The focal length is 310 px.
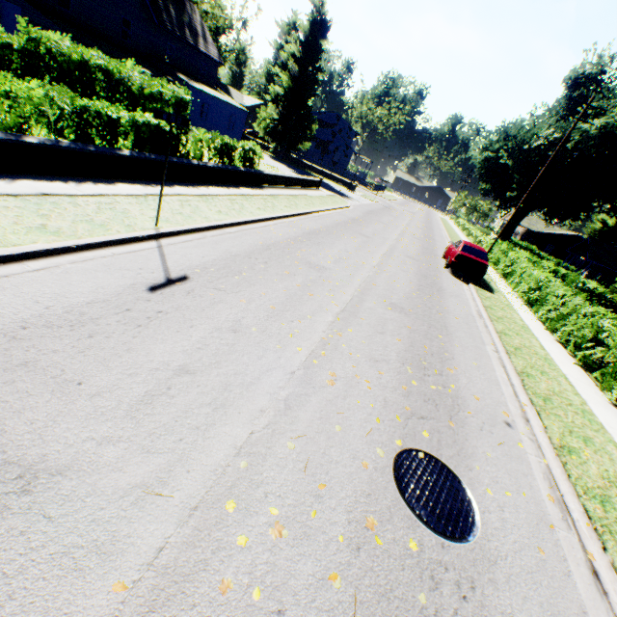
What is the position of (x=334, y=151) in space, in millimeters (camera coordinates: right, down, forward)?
(4780, -29310, 57719)

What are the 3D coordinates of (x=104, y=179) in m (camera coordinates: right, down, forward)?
(-5.71, -3.60, 8.64)

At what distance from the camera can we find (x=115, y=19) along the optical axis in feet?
81.4

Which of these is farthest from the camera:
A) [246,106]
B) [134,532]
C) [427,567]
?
[246,106]

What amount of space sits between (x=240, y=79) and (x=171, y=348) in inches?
3657

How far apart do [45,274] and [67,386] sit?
235 centimetres

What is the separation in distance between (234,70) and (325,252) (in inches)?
3441

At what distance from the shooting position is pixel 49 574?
6.79 ft

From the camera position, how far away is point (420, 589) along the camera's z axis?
2.84m

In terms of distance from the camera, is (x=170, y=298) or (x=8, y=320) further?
(x=170, y=298)

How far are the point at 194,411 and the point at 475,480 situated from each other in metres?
3.89

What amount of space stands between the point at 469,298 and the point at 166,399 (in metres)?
13.1

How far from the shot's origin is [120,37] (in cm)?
2569

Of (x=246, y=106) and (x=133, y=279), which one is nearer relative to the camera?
(x=133, y=279)

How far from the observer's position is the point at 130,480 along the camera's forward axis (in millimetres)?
2709

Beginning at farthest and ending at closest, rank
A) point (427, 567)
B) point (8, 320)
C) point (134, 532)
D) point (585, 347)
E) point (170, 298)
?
point (585, 347) → point (170, 298) → point (8, 320) → point (427, 567) → point (134, 532)

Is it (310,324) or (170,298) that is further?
(310,324)

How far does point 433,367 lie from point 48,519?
20.8 feet

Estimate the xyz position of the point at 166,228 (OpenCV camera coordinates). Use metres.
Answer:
(-3.40, -1.93, 7.38)

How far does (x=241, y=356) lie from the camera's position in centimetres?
464

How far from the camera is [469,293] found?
14062 millimetres

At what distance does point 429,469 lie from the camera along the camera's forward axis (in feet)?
13.5

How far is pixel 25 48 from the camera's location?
39.7ft
